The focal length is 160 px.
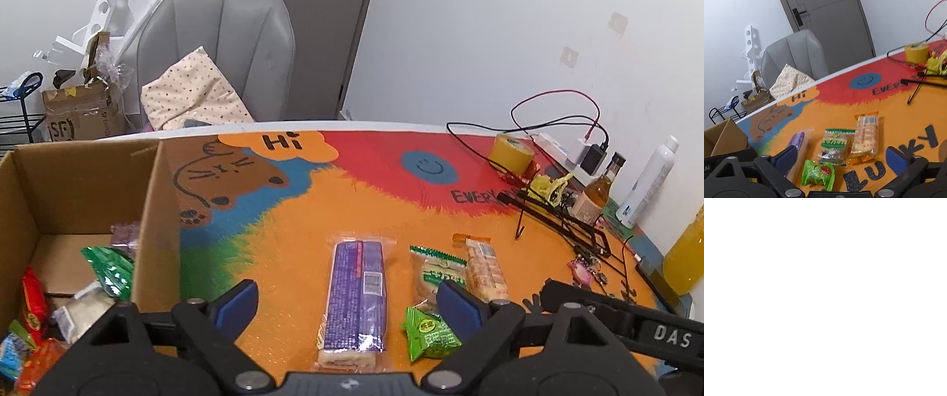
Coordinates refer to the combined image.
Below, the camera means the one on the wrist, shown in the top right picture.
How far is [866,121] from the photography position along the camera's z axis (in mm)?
276

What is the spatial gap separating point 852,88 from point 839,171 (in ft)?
0.834

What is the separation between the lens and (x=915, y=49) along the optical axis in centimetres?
38.7

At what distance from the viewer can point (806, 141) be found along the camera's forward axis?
0.303 meters

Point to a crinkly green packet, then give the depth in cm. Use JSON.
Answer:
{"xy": [819, 174], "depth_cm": 21.7}

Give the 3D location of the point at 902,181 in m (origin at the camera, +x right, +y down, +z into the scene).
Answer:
(0.035, 0.038, 0.059)

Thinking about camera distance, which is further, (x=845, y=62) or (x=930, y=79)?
(x=845, y=62)

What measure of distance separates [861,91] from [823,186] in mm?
261

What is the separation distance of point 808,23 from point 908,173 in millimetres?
1942

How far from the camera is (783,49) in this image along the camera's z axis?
1.071 m

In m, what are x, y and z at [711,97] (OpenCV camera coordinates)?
(-1.751, -0.058, 1.957)

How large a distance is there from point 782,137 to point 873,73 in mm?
318

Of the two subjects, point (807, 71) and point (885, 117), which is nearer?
point (885, 117)

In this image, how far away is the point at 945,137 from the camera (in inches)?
7.84

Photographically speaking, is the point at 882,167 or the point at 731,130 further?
the point at 731,130

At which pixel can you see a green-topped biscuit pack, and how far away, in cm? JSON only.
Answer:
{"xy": [834, 146], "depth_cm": 25.7}

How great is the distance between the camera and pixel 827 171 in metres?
0.222

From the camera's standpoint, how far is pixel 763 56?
1.062m

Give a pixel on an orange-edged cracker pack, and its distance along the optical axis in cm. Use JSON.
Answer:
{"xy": [865, 137], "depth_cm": 24.5}

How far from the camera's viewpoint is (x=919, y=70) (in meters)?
0.377

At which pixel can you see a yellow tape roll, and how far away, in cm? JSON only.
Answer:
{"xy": [917, 52], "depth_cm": 38.7}
